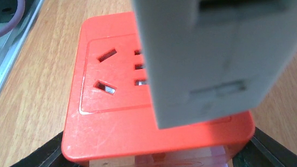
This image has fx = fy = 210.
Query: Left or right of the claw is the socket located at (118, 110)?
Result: left
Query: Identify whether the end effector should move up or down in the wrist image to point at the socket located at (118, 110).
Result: up
